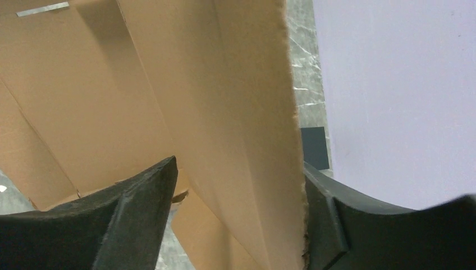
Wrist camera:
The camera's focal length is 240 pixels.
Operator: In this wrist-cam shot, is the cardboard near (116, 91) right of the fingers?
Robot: nope
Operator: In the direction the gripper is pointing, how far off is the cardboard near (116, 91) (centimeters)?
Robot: 18.5
